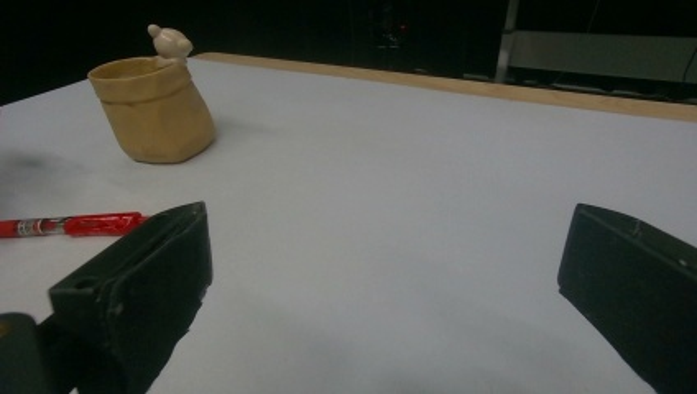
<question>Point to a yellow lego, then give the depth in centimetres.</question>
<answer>Not in view</answer>
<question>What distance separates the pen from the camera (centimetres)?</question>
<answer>Approx. 24.2cm</answer>
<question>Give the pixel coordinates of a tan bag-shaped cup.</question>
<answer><153, 105></answer>
